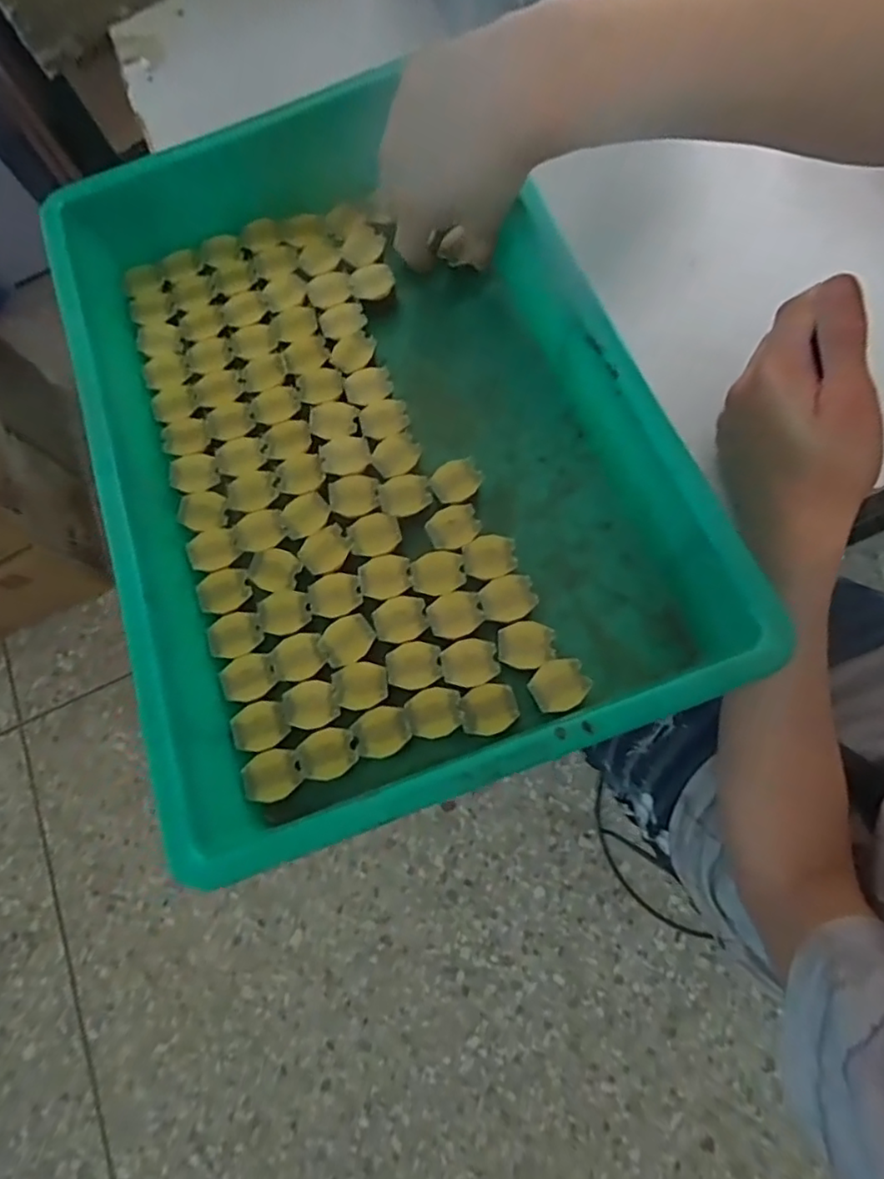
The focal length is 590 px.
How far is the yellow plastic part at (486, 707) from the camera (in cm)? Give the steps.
Opposite edges: (460, 709), (518, 709)
Real span ≈ 3.1 cm
Span in the image = 518 - 460 = 58 px
Distance = focal length × real span / span in the image = 590 × 3.1 / 58 = 31.5 cm
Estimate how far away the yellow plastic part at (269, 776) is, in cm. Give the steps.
Opposite edges: (242, 777), (304, 777)
Real span ≈ 3.3 cm
Span in the image = 304 - 242 = 62 px
Distance = focal length × real span / span in the image = 590 × 3.3 / 62 = 31.4 cm
